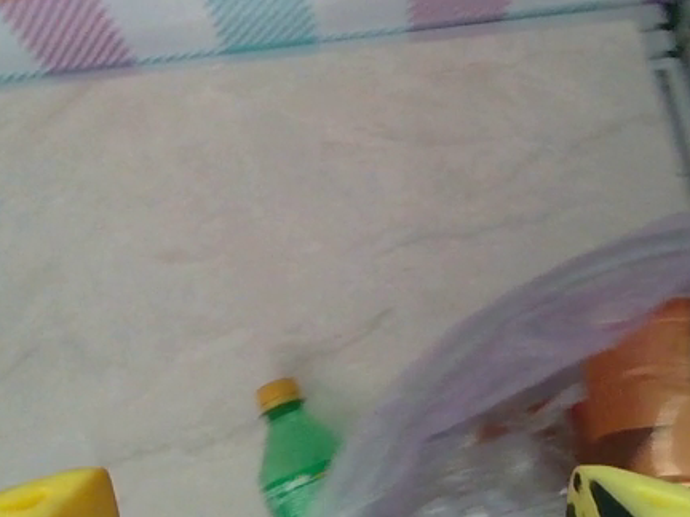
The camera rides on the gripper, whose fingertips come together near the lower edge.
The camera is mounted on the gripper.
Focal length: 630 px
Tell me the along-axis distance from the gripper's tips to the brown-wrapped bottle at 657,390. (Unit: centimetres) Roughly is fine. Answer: 9 cm
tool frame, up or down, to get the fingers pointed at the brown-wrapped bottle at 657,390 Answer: down
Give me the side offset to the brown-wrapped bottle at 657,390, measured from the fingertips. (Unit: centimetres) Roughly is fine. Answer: right 10 cm
